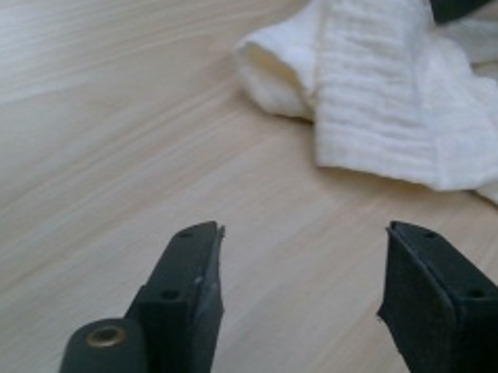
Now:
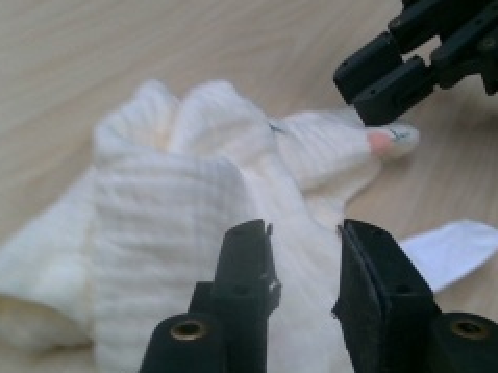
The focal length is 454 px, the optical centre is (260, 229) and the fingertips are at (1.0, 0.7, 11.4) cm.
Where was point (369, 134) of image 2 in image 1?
out of view
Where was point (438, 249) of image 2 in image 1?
out of view
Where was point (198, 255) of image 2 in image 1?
[402, 56]
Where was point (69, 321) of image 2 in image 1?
[301, 87]
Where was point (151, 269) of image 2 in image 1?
[367, 58]
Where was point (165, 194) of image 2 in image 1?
[388, 6]
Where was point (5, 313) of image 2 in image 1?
[256, 73]
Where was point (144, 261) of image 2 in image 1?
[363, 52]
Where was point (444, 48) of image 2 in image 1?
out of view
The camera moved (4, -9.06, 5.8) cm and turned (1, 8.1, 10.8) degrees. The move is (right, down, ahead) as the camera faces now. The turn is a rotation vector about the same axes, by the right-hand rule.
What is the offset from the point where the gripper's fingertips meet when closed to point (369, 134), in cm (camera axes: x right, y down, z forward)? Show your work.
Match in image 1: out of view, so can't triangulate
Estimated depth ≈ 24.4 cm
Right of the camera = (x - centre x) * depth / focal length = (369 - 260) * 24.4 / 454 = 5.9 cm
Down from the camera = (y - centre y) * depth / focal length = (134 - 229) * 24.4 / 454 = -5.1 cm
Offset = (right, down, depth) - fingertips = (5.9, -5.1, 24.4) - (1.0, 0.7, 11.4) = (4.9, -5.8, 13.0) cm
Between the fingers? no
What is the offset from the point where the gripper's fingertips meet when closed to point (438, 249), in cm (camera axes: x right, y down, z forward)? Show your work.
Match in image 1: out of view, so can't triangulate
Estimated depth ≈ 21.3 cm
Right of the camera = (x - centre x) * depth / focal length = (438 - 260) * 21.3 / 454 = 8.4 cm
Down from the camera = (y - centre y) * depth / focal length = (249 - 229) * 21.3 / 454 = 0.9 cm
Offset = (right, down, depth) - fingertips = (8.4, 0.9, 21.3) - (1.0, 0.7, 11.4) = (7.4, 0.2, 9.9) cm
Between the fingers? no
